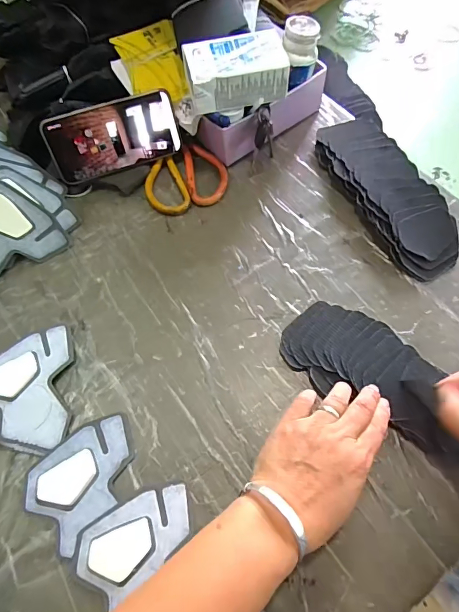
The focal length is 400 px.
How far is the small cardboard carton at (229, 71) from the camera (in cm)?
45.1
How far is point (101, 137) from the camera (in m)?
0.484
